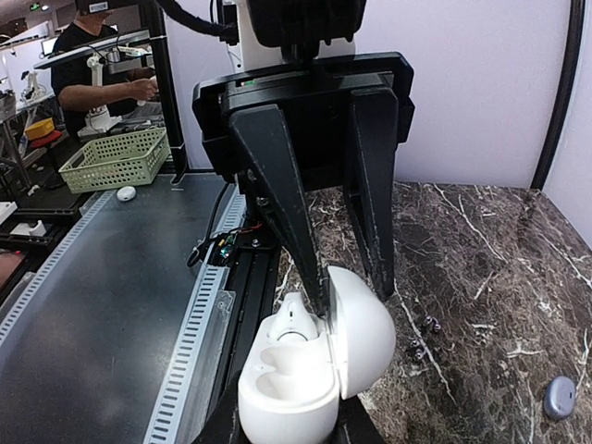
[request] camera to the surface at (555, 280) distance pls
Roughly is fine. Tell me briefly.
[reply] From the lens, the surface at (555, 280) is about 44 cm away.
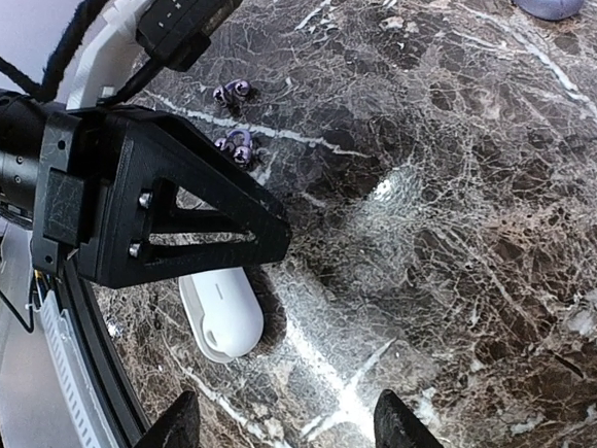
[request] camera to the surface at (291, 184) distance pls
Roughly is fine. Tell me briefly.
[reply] From the lens, the surface at (291, 184) is about 21 cm away.
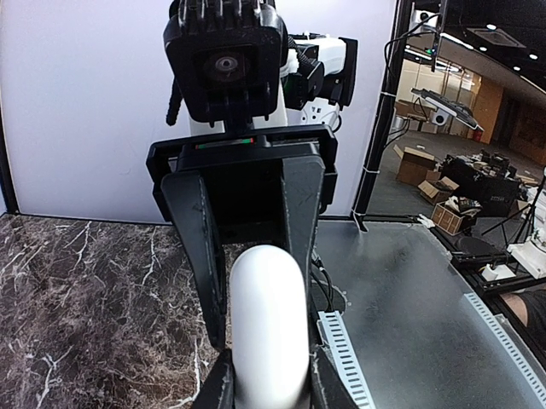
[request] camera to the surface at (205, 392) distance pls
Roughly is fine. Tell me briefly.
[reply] From the lens, the surface at (205, 392) is about 6 cm away.
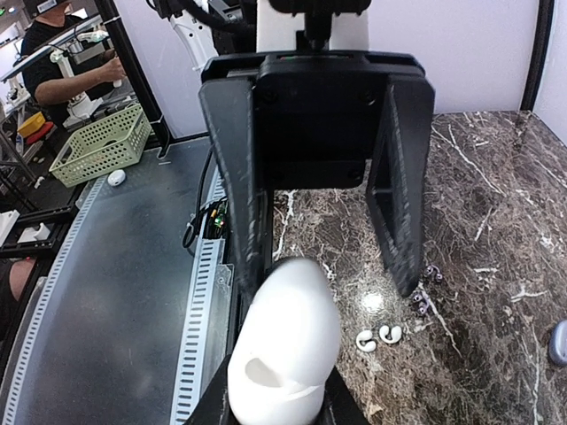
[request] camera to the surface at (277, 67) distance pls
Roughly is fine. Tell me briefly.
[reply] From the lens, the surface at (277, 67) is about 11 cm away.
